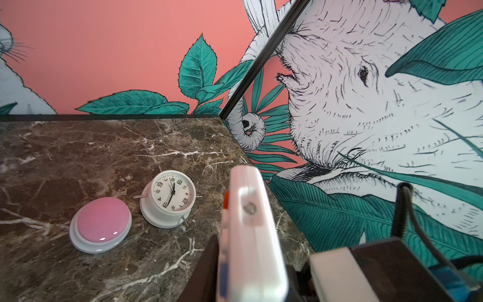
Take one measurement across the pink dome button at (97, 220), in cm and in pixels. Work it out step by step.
True span: about 8.3 cm
Opposite edges: (88, 202), (111, 248)
Span in the image = sqrt((111 - 88)^2 + (248 - 202)^2) = 51 px
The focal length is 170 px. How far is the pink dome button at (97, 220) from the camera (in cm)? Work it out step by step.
Distance = focal length * true span / span in the image = 170 * 8.3 / 51 = 27.7 cm
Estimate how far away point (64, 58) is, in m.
0.338
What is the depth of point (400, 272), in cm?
7.2
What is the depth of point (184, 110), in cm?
67.2
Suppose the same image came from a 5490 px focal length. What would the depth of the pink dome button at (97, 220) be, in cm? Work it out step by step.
Distance = focal length * true span / span in the image = 5490 * 8.3 / 51 = 893.5 cm
